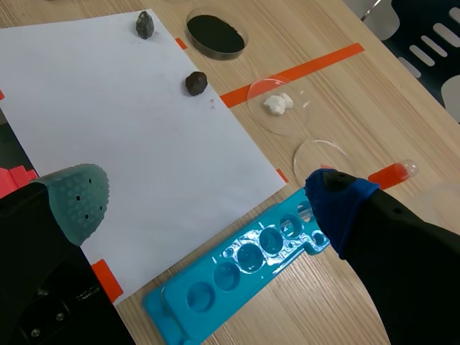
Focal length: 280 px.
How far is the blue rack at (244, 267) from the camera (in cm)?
19.4
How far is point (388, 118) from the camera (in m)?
0.450
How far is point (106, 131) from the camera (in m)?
0.287
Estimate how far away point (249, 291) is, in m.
0.198
